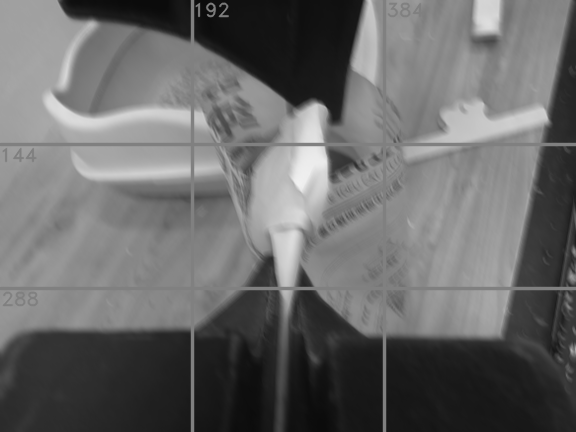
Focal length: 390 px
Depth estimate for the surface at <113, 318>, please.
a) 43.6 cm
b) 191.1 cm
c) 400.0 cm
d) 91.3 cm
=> a
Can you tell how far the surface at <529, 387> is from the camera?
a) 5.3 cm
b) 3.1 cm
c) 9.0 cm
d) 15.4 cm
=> b
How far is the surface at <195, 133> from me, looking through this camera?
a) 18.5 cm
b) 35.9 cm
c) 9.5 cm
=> b
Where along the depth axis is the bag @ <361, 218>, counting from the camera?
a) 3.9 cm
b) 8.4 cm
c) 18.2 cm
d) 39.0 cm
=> c
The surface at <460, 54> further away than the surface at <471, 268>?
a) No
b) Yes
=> b
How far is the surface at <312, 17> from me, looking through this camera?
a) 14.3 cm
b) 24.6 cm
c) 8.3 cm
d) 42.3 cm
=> a
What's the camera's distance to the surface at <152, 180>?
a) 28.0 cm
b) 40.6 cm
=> b
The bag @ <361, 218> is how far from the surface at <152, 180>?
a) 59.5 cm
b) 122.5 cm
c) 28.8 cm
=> c
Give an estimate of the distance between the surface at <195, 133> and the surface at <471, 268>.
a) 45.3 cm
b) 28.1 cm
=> b
